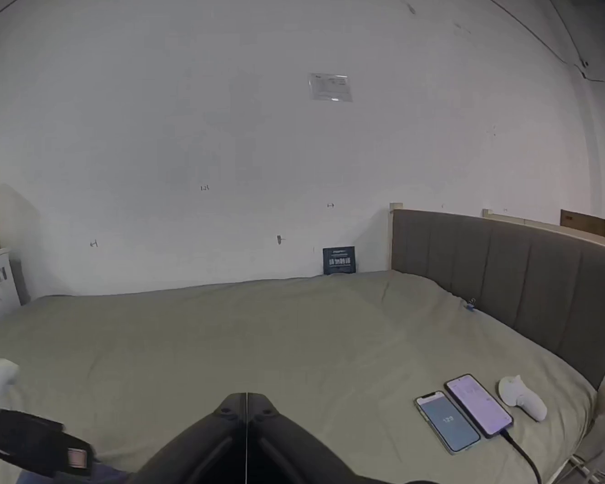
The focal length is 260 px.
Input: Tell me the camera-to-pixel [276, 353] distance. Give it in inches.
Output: 22.7 inches.
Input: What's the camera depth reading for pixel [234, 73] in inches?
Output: 44.2 inches.
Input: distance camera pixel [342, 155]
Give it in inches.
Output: 51.1 inches.
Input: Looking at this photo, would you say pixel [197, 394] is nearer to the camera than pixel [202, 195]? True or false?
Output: True.
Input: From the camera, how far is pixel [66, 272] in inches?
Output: 39.7 inches.
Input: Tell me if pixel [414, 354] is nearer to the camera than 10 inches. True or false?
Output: False.
